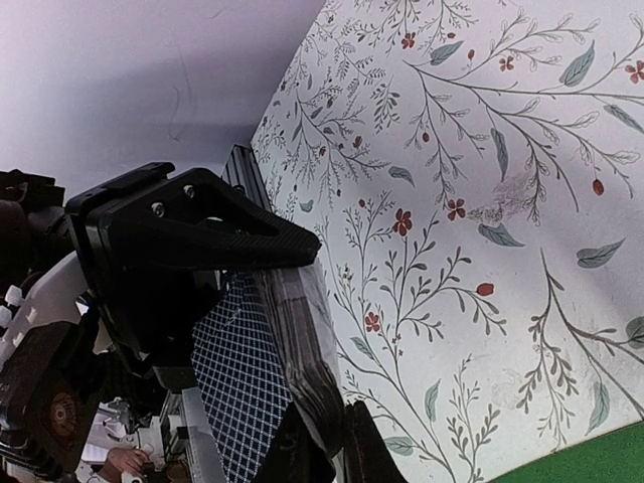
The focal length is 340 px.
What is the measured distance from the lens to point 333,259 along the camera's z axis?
0.303m

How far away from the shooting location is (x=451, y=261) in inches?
7.96

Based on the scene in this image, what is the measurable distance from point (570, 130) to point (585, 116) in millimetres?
12

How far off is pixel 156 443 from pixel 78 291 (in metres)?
0.926

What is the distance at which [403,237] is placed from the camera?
0.783 feet

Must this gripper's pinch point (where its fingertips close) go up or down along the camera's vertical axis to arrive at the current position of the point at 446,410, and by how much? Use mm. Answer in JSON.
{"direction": "down", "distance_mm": 52}

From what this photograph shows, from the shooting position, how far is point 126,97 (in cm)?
47.0

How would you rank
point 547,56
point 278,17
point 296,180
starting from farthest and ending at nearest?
point 278,17 → point 296,180 → point 547,56

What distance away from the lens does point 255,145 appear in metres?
0.514

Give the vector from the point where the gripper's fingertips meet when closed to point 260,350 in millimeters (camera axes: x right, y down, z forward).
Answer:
(-25, -10, 31)

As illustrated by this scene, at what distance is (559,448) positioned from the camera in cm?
12.0

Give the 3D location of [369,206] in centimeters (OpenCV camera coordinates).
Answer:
(3.7, -2.6, 27.4)

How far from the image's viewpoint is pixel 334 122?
338 millimetres

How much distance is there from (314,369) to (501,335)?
131 millimetres

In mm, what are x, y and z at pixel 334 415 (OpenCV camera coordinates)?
(3, 44, 79)

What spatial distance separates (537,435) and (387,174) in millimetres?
207

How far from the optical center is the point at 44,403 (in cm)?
7.4

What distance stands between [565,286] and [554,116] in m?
0.093

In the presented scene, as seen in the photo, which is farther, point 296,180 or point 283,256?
point 296,180

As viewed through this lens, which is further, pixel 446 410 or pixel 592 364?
pixel 446 410

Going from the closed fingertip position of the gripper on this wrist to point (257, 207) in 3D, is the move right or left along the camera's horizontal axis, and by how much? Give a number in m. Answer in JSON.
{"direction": "left", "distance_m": 0.029}

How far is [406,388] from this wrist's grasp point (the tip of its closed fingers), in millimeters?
139

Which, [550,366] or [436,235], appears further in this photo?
[436,235]

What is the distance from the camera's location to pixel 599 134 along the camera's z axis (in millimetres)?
130

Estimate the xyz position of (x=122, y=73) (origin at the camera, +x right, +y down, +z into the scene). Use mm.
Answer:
(-323, -265, 441)

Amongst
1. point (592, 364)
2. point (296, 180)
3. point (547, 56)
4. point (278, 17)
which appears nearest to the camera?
point (592, 364)

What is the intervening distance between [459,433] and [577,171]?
161mm
